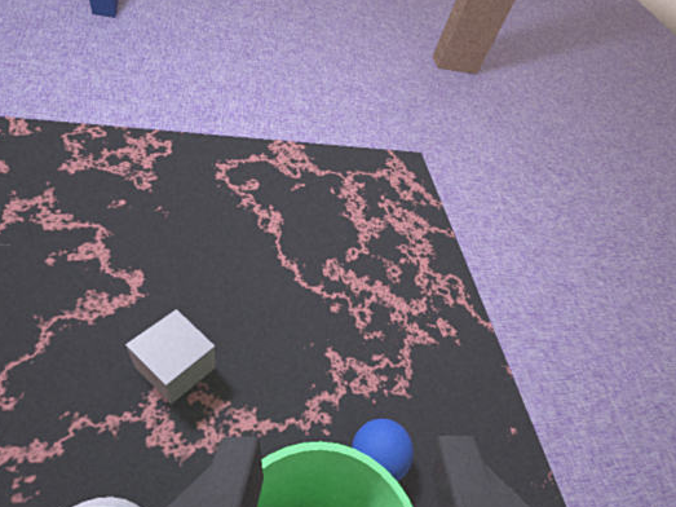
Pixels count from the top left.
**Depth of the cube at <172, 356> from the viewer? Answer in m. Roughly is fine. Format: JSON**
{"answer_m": 0.25}

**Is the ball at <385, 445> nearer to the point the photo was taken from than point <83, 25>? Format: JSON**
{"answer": true}

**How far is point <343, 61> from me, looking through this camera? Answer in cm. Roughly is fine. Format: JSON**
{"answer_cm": 234}

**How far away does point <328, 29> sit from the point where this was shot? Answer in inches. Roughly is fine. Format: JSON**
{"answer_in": 99}

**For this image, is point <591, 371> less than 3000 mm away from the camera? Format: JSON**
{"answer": true}

